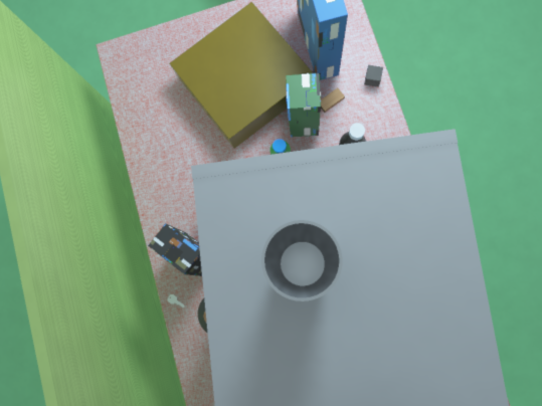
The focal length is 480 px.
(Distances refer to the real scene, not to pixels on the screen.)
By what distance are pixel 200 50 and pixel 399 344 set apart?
90.4 centimetres

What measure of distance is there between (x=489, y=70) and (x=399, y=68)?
1.211 ft

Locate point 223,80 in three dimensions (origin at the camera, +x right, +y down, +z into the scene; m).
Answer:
(-0.114, -0.294, 1.165)

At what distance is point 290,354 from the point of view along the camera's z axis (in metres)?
0.522

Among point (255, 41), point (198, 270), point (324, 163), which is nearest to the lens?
point (324, 163)

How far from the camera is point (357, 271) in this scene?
53.2cm

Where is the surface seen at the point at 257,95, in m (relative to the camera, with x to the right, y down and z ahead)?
(-0.031, -0.255, 1.152)

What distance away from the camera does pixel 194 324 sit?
115.2 centimetres

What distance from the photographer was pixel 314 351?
0.521 m

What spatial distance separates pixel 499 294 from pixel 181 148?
137.8 centimetres

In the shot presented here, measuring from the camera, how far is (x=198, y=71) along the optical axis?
46.22 inches

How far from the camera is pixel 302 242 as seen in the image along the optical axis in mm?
538

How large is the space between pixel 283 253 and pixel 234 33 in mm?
807

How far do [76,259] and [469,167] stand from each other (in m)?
1.556

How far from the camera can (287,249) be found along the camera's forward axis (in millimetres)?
538

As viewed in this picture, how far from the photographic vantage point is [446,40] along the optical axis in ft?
6.767

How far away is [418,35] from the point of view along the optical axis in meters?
2.076

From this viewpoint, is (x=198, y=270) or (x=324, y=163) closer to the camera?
(x=324, y=163)

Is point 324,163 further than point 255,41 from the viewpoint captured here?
No

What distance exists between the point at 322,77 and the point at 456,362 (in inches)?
34.05

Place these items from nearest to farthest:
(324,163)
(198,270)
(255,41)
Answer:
(324,163) < (198,270) < (255,41)

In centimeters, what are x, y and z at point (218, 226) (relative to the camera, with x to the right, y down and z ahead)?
(-6.0, 2.7, 55.2)
